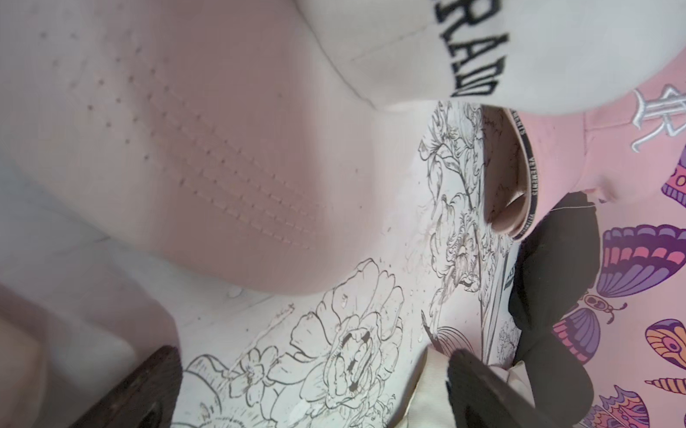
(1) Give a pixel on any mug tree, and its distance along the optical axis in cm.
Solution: not in frame
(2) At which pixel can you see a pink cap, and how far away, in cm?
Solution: column 661, row 120, 22.8cm
